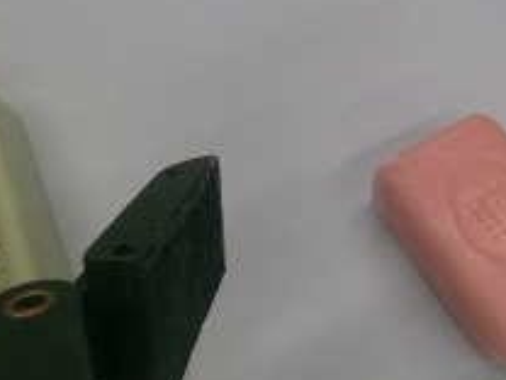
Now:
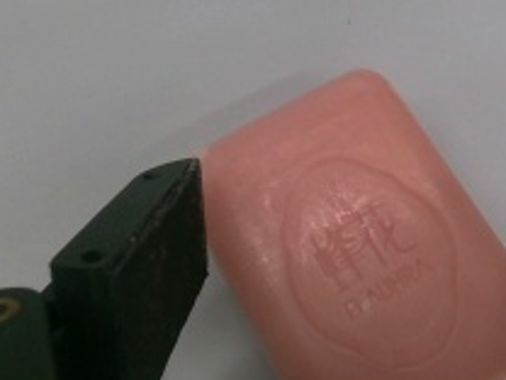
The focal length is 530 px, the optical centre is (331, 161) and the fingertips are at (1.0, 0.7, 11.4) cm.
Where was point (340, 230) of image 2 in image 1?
[483, 198]
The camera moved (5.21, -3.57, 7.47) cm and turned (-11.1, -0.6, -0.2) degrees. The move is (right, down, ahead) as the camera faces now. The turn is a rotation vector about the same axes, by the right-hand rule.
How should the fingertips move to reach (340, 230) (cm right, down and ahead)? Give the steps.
In image 1: (483, 198)
Lens distortion: small
Corrected for the turn = (483, 198) rotated by (11.1, 0.6, 0.2) degrees = (490, 95)
Disparity in x = 490 - 340 = 150 px
Pixels from centre = 490 - 331 = 159 px
Depth = (focal length × move right - pixels from centre × move ahead) / disparity = (530 × 5.21 - 159 × 7.47) / 150 = (2761.3 - 1187.73) / 150 = 1573.57 / 150 = 10.5 cm
Right of the camera = (x - centre x) × depth / focal length = (340 - 331) × 10.5 / 530 = 0.2 cm
Down from the camera = (y - centre y) × depth / focal length = (230 - 161) × 10.5 / 530 = 1.4 cm
Offset = (right, down, depth) - fingertips = (0.2, 1.4, 10.5) - (1.0, 0.7, 11.4) = (-0.8, 0.7, -0.9) cm
Between the fingers? yes
